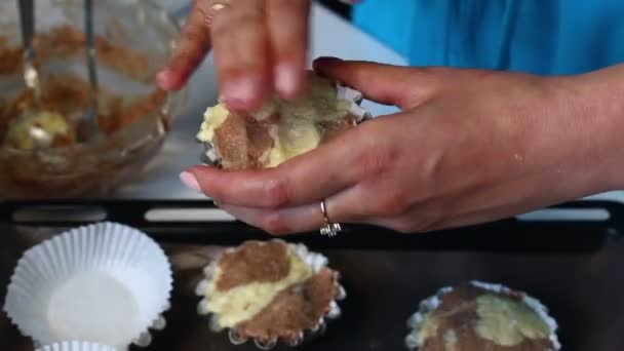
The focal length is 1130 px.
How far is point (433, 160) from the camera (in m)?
0.464
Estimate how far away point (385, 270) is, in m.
0.639
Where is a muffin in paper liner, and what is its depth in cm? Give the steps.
Position in the image: (279, 127)
Endpoints: (203, 152), (361, 101)
Span in pixels = √((361 - 203)² + (152 - 101)²) = 166 px
Real span ≈ 7.3 cm
Distance = focal length · real span / span in pixels = 1130 · 7.3 / 166 = 49.7 cm
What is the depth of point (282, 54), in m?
0.457
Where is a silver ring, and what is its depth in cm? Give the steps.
Position in the image: (328, 225)
Endpoints: (320, 201), (333, 236)
Span in pixels = √((333 - 320)² + (236 - 201)²) = 37 px
Real span ≈ 1.7 cm
Distance = focal length · real span / span in pixels = 1130 · 1.7 / 37 = 51.9 cm
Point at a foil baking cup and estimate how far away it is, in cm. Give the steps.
Position in the image: (341, 93)
Endpoints: (199, 157), (363, 98)
Span in pixels = √((363 - 199)² + (157 - 98)²) = 174 px
Real span ≈ 7.8 cm
Distance = focal length · real span / span in pixels = 1130 · 7.8 / 174 = 50.7 cm
